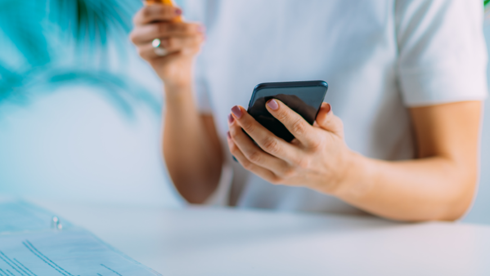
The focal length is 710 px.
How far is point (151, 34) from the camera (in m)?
0.88
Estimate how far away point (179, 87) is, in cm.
98.2
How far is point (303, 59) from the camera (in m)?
0.95
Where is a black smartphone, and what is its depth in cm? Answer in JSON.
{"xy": [292, 98], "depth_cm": 67.0}
